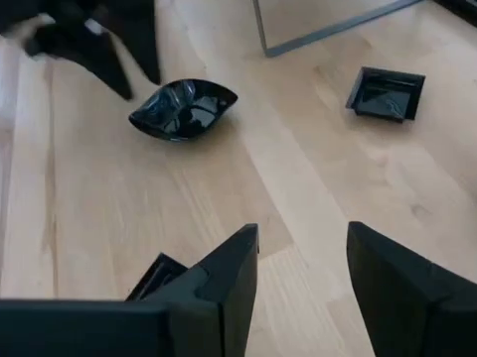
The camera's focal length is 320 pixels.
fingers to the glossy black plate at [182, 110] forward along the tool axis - 22.9 cm
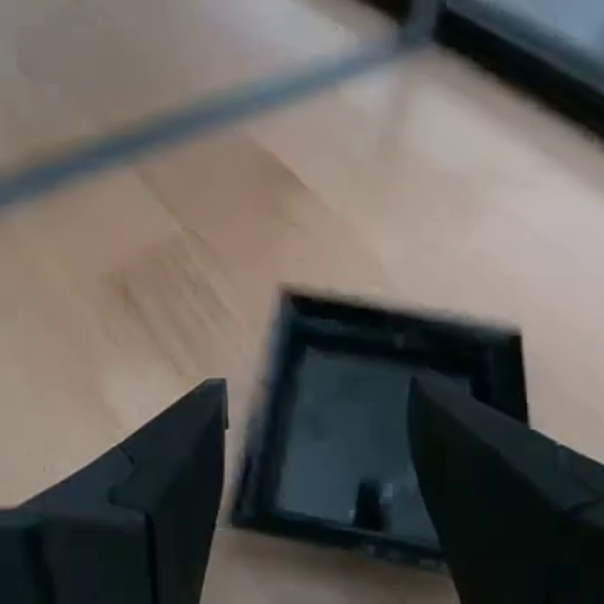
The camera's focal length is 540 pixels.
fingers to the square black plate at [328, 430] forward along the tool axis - 2.5 cm
